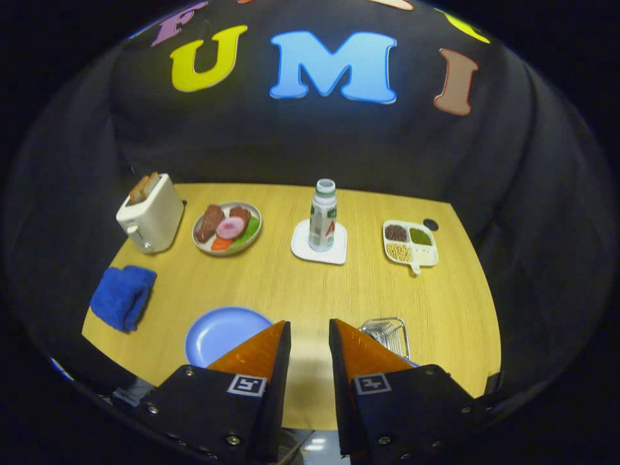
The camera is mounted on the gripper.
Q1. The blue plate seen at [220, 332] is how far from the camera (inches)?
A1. Approximately 13.6 inches

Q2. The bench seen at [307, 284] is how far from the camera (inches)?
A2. Approximately 17.8 inches

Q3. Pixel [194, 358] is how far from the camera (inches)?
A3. Approximately 11.3 inches

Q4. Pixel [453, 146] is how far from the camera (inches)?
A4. Approximately 20.5 inches

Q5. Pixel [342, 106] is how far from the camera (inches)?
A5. Approximately 19.9 inches

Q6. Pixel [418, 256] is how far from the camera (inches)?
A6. Approximately 19.7 inches

